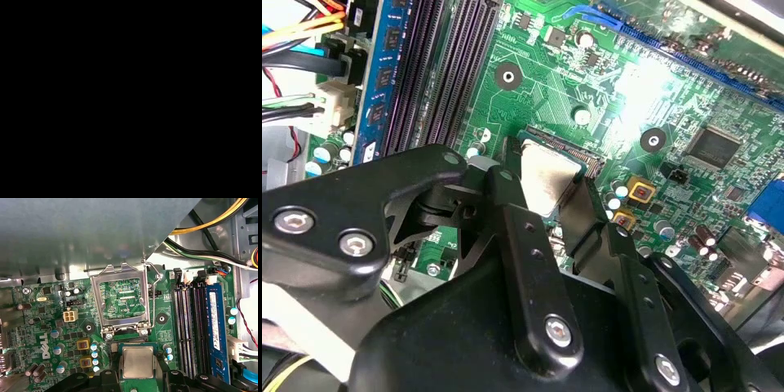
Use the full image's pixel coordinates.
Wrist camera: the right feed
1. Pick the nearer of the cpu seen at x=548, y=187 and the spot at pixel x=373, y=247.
the spot at pixel x=373, y=247
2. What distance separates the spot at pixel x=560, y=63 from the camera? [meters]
0.142 meters
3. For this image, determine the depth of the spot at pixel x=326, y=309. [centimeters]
6.2 centimeters
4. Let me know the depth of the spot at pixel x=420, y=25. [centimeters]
13.0 centimeters
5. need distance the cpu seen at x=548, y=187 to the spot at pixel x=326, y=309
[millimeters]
113 millimeters
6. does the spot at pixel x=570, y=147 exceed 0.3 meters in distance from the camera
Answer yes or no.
no
